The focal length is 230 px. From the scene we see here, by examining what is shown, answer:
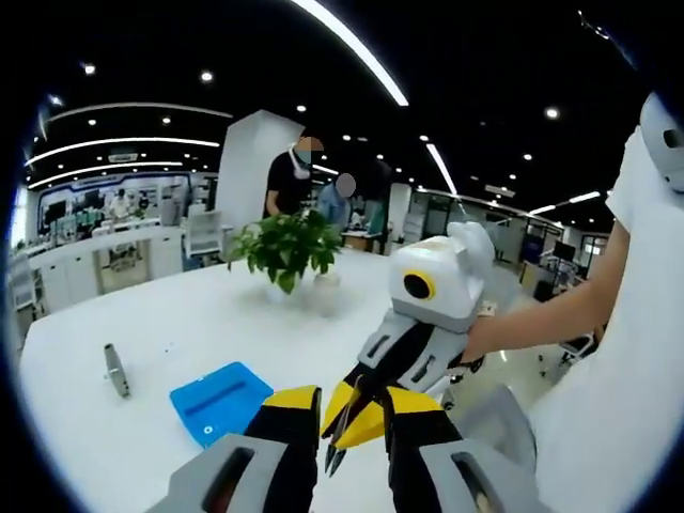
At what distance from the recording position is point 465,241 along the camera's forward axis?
14.7 cm

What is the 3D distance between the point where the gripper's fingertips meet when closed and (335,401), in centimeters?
5.8

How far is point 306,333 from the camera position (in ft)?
1.983

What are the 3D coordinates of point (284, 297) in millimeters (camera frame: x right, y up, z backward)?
(-260, -72, -809)

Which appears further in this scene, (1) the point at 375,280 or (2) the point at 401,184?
(2) the point at 401,184

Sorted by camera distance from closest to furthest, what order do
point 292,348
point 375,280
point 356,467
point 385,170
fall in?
point 356,467 < point 292,348 < point 375,280 < point 385,170

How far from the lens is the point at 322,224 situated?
71.3 centimetres

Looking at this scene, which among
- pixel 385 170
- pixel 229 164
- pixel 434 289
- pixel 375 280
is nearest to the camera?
pixel 434 289

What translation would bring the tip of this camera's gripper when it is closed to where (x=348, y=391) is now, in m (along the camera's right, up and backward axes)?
(-0.008, -0.029, -0.043)

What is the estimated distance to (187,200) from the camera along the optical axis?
3.851 m

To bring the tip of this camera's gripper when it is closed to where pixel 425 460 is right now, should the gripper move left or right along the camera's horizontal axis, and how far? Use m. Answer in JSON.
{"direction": "right", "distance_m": 0.017}

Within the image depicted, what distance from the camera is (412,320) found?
191 mm

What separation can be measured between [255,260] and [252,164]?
8.511ft

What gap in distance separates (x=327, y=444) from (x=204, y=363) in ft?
1.054

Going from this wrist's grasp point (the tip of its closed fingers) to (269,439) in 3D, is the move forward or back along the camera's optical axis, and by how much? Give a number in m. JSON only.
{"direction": "back", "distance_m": 0.057}

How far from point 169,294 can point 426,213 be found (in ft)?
19.933

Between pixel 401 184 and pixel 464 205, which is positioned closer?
pixel 464 205

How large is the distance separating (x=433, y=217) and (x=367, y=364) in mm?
6208

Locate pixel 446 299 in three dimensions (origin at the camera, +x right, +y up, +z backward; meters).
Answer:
(0.063, -0.015, -0.146)

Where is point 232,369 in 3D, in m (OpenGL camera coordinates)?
(-0.234, -0.174, -0.361)

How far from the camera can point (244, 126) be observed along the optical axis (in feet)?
8.285

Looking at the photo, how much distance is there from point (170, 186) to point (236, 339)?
5.249 m

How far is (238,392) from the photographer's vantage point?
0.354 m

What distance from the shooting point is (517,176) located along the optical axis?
137.06 inches

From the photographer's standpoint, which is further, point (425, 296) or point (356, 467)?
point (356, 467)

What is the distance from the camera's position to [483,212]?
16.836 ft

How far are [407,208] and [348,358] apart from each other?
19.751 feet
